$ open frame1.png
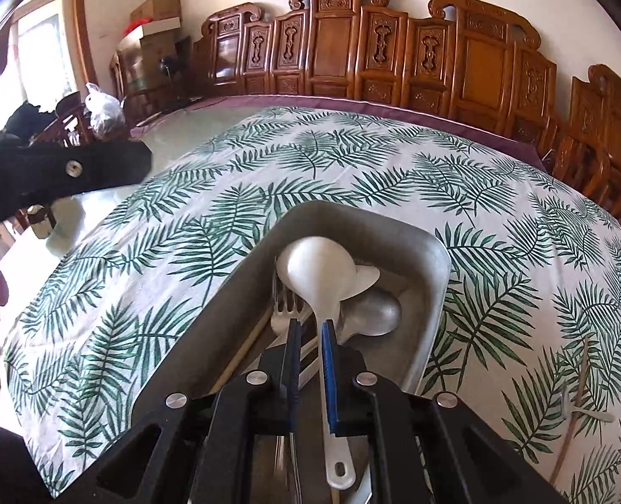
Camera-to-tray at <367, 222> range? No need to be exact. 0.19 m
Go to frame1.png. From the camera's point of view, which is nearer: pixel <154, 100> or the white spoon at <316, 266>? the white spoon at <316, 266>
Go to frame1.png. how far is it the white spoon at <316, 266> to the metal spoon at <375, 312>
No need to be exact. 0.06 m
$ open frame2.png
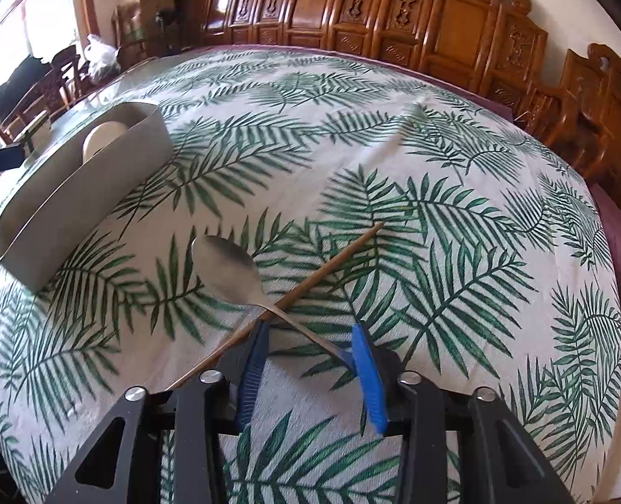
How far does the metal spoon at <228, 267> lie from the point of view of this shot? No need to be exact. 0.13 m
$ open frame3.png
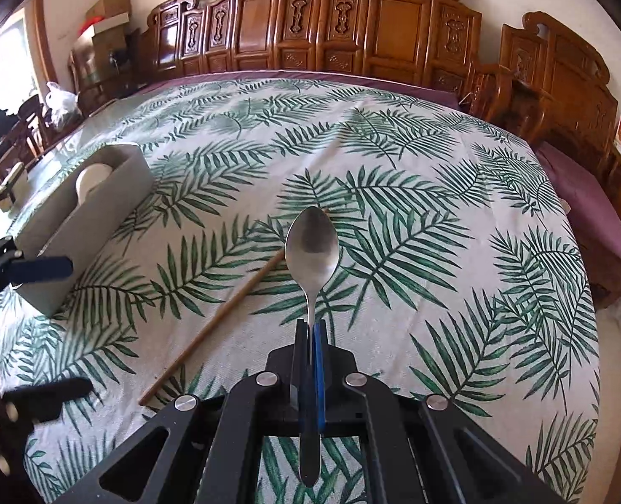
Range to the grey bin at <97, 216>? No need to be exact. 0.19 m
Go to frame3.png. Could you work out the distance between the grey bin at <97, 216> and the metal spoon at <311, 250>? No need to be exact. 0.22 m
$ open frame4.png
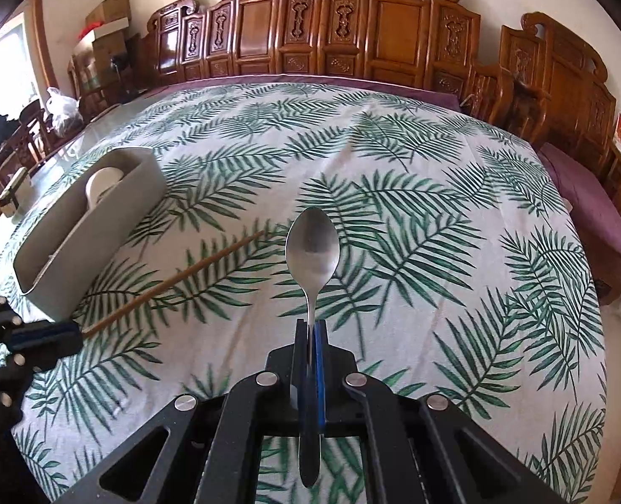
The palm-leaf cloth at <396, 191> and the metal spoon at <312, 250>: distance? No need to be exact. 0.15 m
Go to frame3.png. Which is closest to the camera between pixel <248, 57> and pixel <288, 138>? pixel <288, 138>
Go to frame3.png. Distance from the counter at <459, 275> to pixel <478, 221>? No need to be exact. 0.08 m
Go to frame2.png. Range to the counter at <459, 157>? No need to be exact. 0.23 m
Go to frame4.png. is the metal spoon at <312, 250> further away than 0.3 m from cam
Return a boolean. false
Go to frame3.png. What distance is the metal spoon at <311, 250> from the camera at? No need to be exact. 0.14 m
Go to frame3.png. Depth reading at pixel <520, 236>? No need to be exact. 0.21 m
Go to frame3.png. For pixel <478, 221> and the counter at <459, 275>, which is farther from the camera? pixel <478, 221>
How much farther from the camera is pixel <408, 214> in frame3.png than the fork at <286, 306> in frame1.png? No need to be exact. 0.04 m
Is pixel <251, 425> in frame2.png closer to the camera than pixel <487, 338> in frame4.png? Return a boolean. true
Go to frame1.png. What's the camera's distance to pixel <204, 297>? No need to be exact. 0.21 m
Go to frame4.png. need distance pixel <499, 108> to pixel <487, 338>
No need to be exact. 0.58 m
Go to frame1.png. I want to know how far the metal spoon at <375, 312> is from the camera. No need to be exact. 0.18 m
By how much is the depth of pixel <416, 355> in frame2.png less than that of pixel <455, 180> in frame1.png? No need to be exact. 0.20 m
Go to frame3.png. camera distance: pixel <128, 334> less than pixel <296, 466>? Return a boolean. false
